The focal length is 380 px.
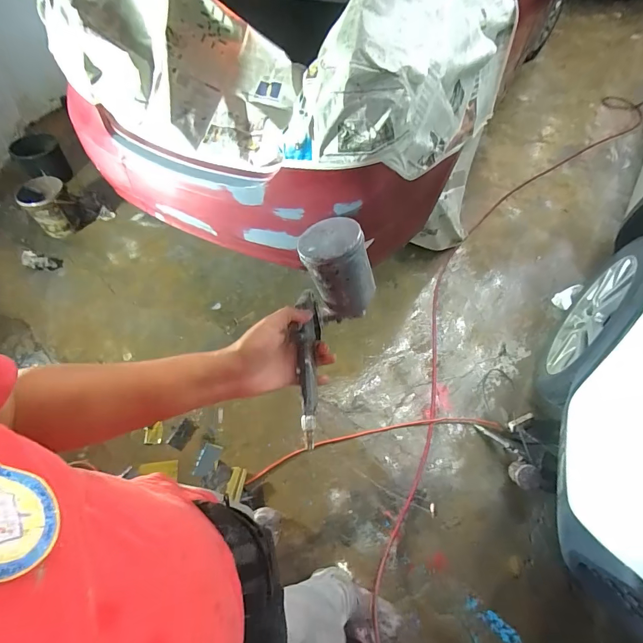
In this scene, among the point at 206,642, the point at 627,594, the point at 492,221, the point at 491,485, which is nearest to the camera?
the point at 206,642

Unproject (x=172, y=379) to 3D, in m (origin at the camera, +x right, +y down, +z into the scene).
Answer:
(-0.168, 0.066, 0.427)

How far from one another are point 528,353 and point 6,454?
179.7 cm

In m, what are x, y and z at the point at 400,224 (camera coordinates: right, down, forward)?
(0.299, -0.366, 1.426)

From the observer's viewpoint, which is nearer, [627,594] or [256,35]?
[627,594]

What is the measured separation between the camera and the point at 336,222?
1.520ft

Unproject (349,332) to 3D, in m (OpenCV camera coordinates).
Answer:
(0.128, 0.050, 1.750)

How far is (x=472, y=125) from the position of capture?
4.691 ft

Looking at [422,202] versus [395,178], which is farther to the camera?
[422,202]

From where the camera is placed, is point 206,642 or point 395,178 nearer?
point 206,642

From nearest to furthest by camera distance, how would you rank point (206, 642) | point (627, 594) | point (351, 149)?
point (206, 642) → point (627, 594) → point (351, 149)

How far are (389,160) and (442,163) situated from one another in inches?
14.95

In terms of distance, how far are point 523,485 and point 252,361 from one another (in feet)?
4.06

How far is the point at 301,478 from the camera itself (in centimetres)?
138.0

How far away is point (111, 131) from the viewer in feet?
4.84

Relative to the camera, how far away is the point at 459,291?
6.185 ft

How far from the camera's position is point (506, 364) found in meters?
1.63

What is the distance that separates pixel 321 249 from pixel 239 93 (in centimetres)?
121.2

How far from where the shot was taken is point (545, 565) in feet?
4.03

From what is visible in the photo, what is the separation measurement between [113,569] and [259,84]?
1.47m

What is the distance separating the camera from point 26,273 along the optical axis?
2.06 metres

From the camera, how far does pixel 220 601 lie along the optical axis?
0.35 meters

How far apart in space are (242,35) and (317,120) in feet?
1.98
